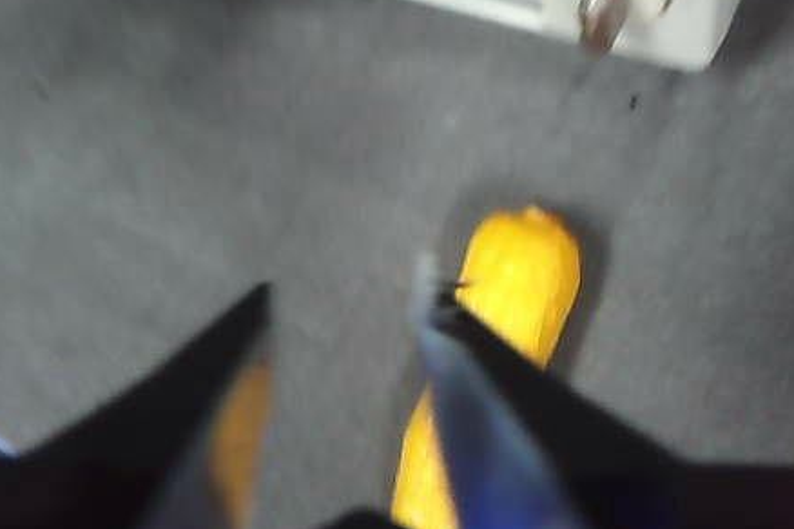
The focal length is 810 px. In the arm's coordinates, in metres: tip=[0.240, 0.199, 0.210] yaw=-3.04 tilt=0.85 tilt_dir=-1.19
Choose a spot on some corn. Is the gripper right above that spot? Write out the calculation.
Corn: pixel (521, 267)
Where the gripper would land: (503, 433)
Error right in the picture ≈ 0.014 m
Error up in the picture ≈ 0.053 m
Picture right, in the arm's axes = (cos(yaw), sin(yaw)) = (cos(-3.04), sin(-3.04)) = (-0.995, -0.101)
Picture up, in the arm's axes = (-sin(yaw), cos(yaw)) = (0.101, -0.995)
Move = error right * picture right + error up * picture up = 0.014 * (-0.995, -0.101) + 0.053 * (0.101, -0.995) = (-0.009, -0.054) m
Goal = tip + move = (0.240, 0.199) + (-0.009, -0.054) = (0.231, 0.145) m
Distance to move = sqrt((-0.009)^2 + (-0.054)^2) = 0.055 m
Lined up (within 0.02 m)? 0.055 >= 0.02, so no
